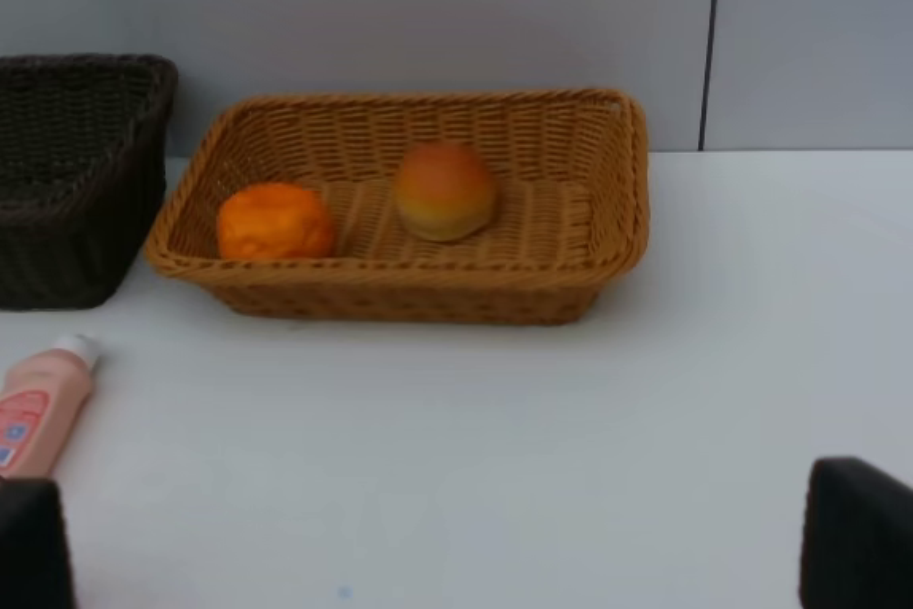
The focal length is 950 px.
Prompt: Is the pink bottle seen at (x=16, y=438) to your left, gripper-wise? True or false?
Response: True.

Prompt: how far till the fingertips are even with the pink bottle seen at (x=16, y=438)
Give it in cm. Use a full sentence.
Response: Measured along the approach axis, the fingertips are short of the pink bottle seen at (x=16, y=438) by 33.9 cm.

